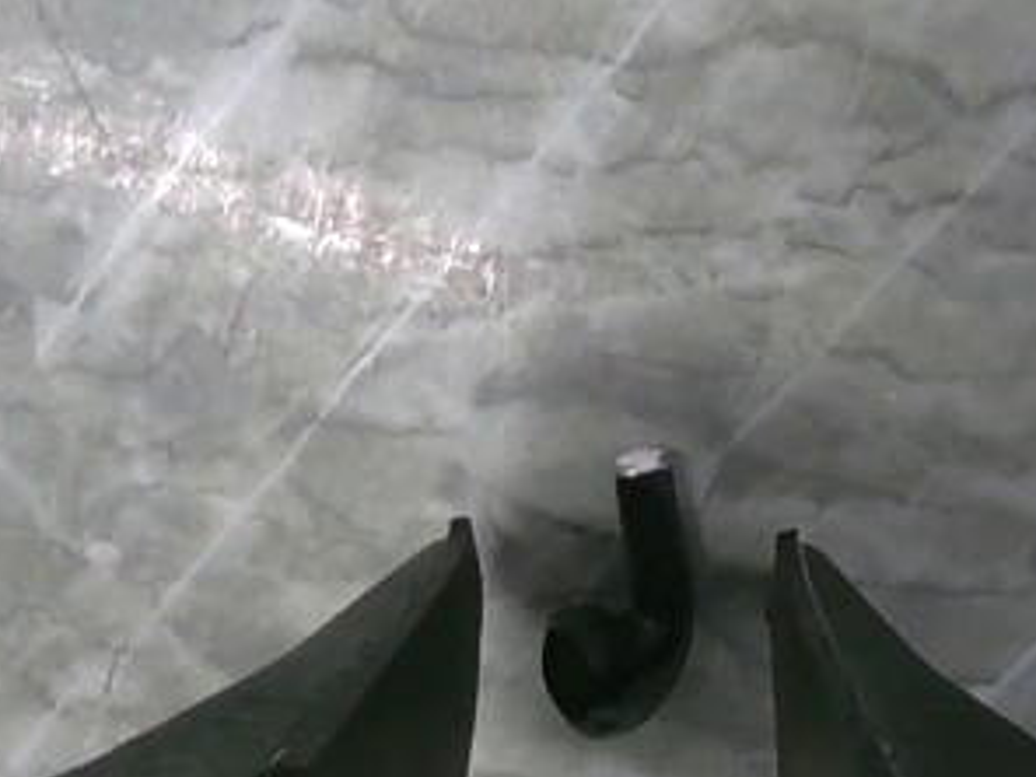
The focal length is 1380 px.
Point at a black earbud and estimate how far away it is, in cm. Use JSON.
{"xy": [617, 659], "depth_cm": 15.0}
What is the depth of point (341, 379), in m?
0.152
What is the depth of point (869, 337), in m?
0.142
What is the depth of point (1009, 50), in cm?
13.1
